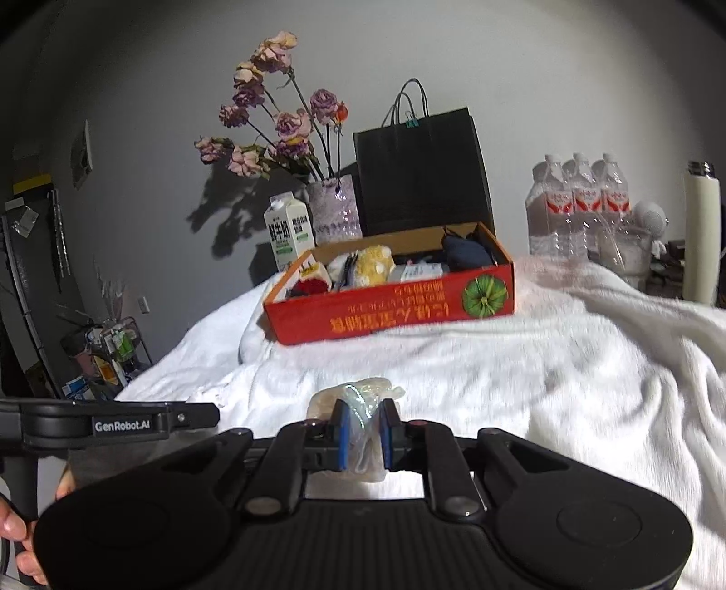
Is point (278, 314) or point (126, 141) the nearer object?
point (278, 314)

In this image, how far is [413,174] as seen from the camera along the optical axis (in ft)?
1.95

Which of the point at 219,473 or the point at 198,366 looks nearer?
the point at 219,473

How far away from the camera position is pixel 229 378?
345 mm

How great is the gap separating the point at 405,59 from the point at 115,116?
54.88 inches

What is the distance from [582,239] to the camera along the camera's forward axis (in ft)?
1.88

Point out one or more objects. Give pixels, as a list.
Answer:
- clear crumpled plastic bag [363, 408]

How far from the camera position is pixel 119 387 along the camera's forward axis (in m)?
1.48

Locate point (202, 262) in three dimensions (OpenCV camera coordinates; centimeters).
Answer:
(-58.9, -23.6, 110.7)

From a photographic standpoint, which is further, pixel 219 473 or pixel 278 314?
pixel 278 314

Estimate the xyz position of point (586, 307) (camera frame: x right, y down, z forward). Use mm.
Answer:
(253, -22, 325)

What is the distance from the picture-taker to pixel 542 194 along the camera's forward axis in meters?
0.58

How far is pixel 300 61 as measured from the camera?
2.123 feet

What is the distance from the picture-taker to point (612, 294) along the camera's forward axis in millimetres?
287

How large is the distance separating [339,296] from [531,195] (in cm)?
47.5

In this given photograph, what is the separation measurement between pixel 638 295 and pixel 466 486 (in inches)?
12.88

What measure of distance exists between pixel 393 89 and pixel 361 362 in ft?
1.99

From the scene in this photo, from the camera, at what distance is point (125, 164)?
109.4 centimetres
